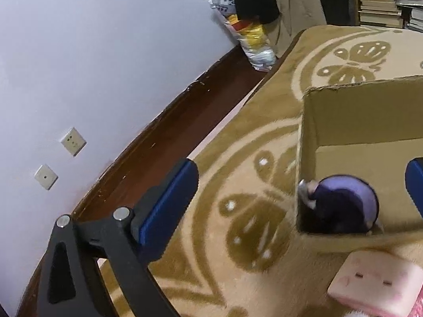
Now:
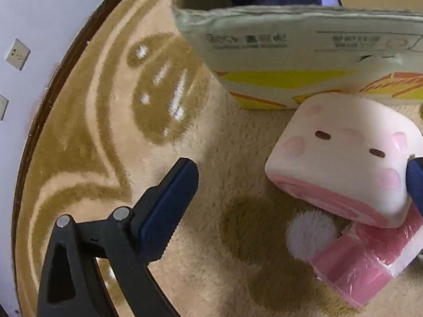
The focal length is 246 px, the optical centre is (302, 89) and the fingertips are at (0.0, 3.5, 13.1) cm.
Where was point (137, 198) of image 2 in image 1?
[230, 303]
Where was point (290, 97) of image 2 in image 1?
[345, 250]
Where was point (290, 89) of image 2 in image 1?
[346, 249]
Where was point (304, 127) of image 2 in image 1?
[350, 271]
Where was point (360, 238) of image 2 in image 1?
out of view
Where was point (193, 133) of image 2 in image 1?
[278, 267]
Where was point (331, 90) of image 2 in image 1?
[367, 248]
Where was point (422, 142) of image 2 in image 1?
out of view
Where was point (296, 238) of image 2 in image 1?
out of view
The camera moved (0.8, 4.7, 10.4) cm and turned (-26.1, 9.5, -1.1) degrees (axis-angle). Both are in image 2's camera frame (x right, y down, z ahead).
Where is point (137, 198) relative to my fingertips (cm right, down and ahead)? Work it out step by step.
Same point in image 1: (230, 303)
Lens distortion: too large to triangulate
Estimated depth ≈ 13.9 cm
Right of the camera ≈ -12.3 cm
Down from the camera ≈ 8.2 cm
Offset = (right, down, depth) - fingertips = (-12.3, 8.2, 13.9) - (0.0, 3.5, 13.1) = (-12.3, 4.7, 0.8) cm
Between the fingers? no
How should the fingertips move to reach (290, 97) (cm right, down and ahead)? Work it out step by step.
Same point in image 1: (345, 250)
Lens distortion: too large to triangulate
Estimated depth ≈ 13.7 cm
Right of the camera = (x - centre x) × depth / focal length = (290 - 302) × 13.7 / 246 = -0.7 cm
Down from the camera = (y - centre y) × depth / focal length = (97 - 89) × 13.7 / 246 = 0.4 cm
Offset = (right, down, depth) - fingertips = (-0.7, 0.4, 13.7) - (0.0, 3.5, 13.1) = (-0.7, -3.1, 0.6) cm
Between the fingers? no
